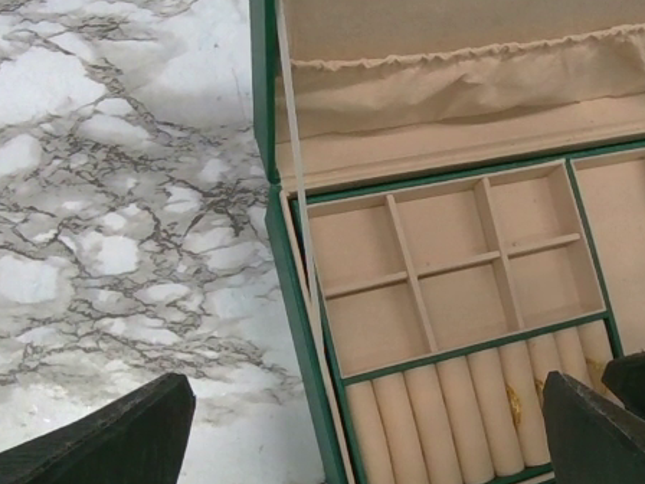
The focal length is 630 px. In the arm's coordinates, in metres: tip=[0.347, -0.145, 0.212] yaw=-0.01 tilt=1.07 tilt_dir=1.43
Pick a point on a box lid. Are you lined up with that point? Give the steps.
Box lid: at (477, 59)
Going straight down, the gripper lands at: (294, 408)
Offset right in the picture ≈ 0.066 m
Offset up in the picture ≈ 0.149 m
Picture right, in the arm's axes = (cos(yaw), sin(yaw)) = (cos(-0.01), sin(-0.01)) = (1.000, -0.010)
Picture up, in the arm's axes = (-sin(yaw), cos(yaw)) = (0.010, 1.000)
Move = offset right × picture right + offset up × picture up = 0.066 × (1.000, -0.010) + 0.149 × (0.010, 1.000) = (0.067, 0.148) m
Goal = tip + move = (0.347, -0.145) + (0.067, 0.148) = (0.414, 0.003) m
Distance to move = √(0.067² + 0.148²) = 0.162 m
Lined up (within 0.02 m)? 0.162 ≥ 0.02, so no
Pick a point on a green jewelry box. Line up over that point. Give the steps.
Green jewelry box: at (485, 225)
Going straight down, the gripper lands at: (294, 408)
Offset right in the picture ≈ 0.091 m
Offset up in the picture ≈ 0.093 m
Picture right, in the arm's axes = (cos(yaw), sin(yaw)) = (cos(-0.01), sin(-0.01)) = (1.000, -0.010)
Picture up, in the arm's axes = (-sin(yaw), cos(yaw)) = (0.010, 1.000)
Move = offset right × picture right + offset up × picture up = 0.091 × (1.000, -0.010) + 0.093 × (0.010, 1.000) = (0.092, 0.092) m
Goal = tip + move = (0.347, -0.145) + (0.092, 0.092) = (0.439, -0.053) m
Distance to move = √(0.092² + 0.092²) = 0.130 m
Lined up before the move (within 0.02 m)? 0.130 ≥ 0.02, so no
